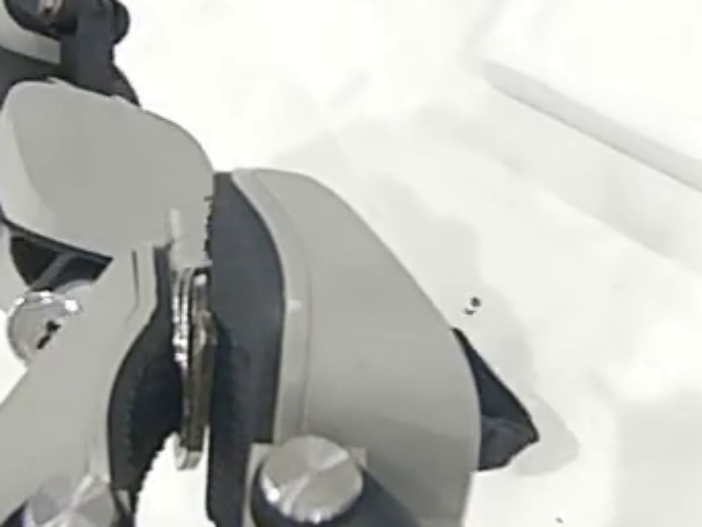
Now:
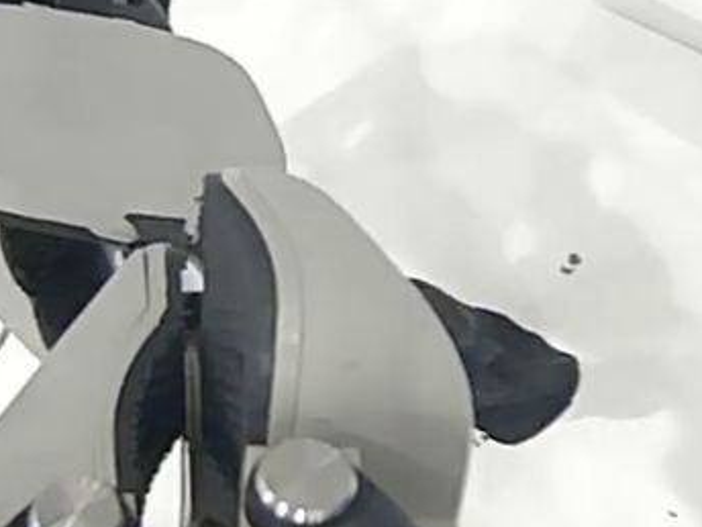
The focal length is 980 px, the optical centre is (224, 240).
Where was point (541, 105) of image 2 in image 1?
[448, 172]
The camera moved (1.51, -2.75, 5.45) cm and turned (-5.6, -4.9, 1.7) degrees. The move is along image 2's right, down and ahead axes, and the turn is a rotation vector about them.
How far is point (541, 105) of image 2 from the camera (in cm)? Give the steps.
Same point in image 1: (448, 172)
Lens distortion: small
Without the rotation = (448, 172) rotated by (5.6, 4.9, -1.7) degrees = (538, 64)
Parallax in y = 64 - 105 = -41 px
Pixels from centre = 64 - 240 = -176 px
Depth = (focal length * move down - pixels from centre * move ahead) / parallax = (980 * (-2.75) - (-176) * 5.45) / (-41) = (-2695 - (-959.2)) / (-41) = -1735.8 / (-41) = 42.3 cm
